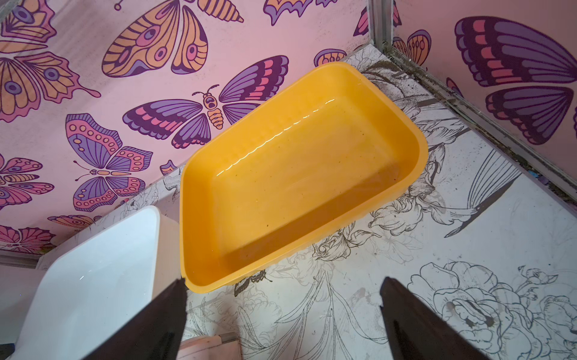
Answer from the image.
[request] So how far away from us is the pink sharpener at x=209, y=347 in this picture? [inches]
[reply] Around 9.1 inches
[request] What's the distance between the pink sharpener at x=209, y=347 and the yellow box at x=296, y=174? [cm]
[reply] Around 24.8 centimetres
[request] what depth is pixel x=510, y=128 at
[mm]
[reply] Around 287 millimetres
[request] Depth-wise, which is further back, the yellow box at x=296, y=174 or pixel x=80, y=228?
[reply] Pixel x=80, y=228
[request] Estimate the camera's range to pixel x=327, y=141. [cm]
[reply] Around 35.8 centimetres
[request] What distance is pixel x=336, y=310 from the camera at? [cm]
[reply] Around 25.0 centimetres
